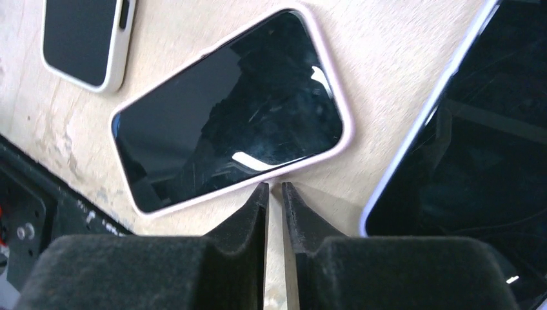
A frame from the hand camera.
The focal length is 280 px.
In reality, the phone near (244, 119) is 7.7 cm wide.
